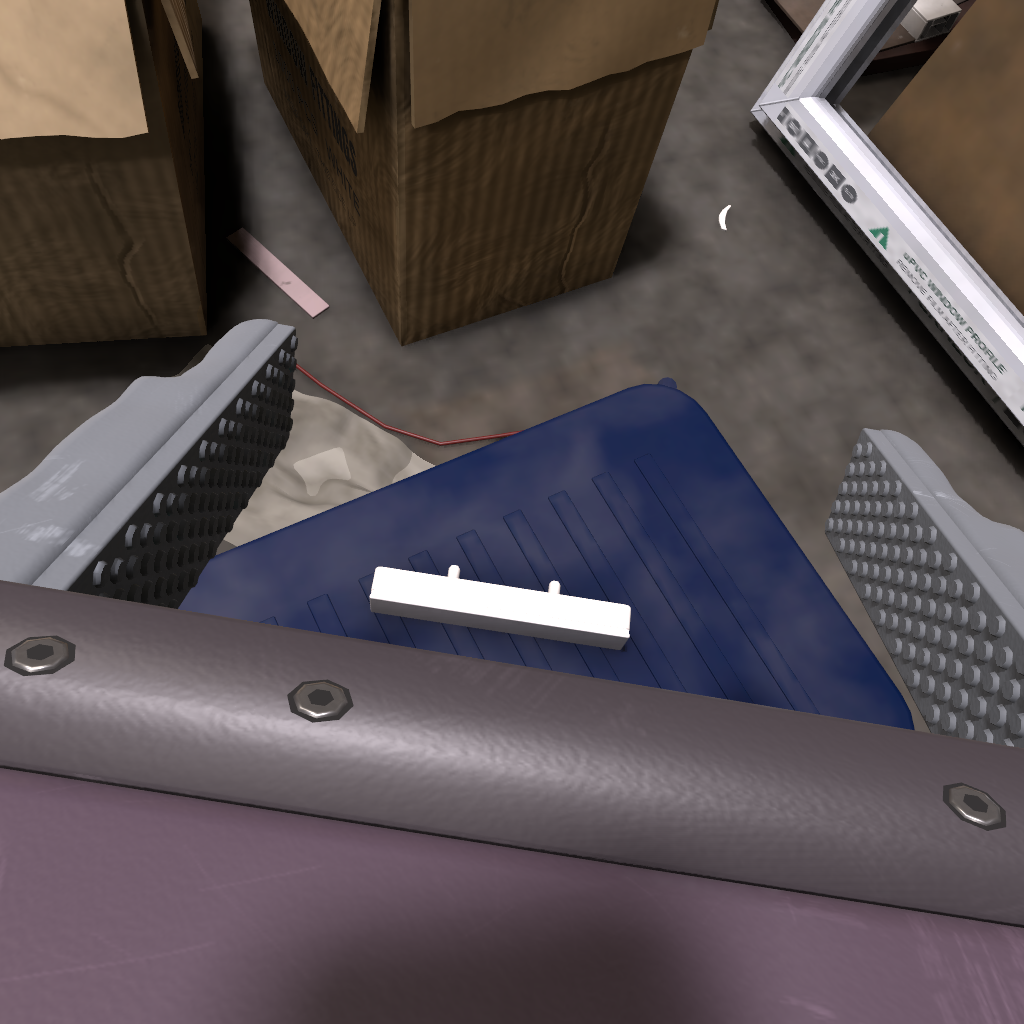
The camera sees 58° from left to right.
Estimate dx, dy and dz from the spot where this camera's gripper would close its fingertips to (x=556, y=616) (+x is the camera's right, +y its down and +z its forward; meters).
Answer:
(0.004, 0.052, 0.140)

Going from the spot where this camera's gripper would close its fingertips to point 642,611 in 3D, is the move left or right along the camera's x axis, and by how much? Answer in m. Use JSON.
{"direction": "right", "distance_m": 0.037}

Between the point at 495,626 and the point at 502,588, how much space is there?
0.015 metres

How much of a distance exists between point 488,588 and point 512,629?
0.018 metres

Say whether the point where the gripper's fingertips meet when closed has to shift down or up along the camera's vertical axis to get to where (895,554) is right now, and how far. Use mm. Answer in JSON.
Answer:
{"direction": "down", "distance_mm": 23}

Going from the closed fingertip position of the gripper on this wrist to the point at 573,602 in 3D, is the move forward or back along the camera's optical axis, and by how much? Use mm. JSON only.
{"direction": "forward", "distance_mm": 143}

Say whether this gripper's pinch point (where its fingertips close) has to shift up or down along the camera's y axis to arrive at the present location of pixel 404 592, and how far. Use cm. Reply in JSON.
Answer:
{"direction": "down", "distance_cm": 4.4}

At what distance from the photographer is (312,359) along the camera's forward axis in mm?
615

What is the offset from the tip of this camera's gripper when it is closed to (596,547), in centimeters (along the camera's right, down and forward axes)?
(2.1, 2.9, 16.9)

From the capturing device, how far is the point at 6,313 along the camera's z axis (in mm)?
565

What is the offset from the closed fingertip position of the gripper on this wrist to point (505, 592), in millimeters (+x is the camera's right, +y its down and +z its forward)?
(-14, 44, 142)

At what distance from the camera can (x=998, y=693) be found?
0.400 feet

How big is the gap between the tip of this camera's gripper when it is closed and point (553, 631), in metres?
0.154

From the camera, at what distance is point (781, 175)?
738mm

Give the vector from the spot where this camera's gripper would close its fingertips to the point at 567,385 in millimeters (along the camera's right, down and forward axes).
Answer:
(26, -70, 443)

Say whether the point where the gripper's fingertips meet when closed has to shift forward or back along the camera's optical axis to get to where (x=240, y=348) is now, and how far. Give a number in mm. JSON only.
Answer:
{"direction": "back", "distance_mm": 25}

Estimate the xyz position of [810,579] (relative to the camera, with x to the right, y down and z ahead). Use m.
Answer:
(0.116, 0.026, 0.358)

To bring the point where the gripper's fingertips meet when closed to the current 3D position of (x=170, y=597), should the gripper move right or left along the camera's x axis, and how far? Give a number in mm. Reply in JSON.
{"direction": "left", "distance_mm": 59}

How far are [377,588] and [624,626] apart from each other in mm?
88

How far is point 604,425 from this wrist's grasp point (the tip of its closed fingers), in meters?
0.197
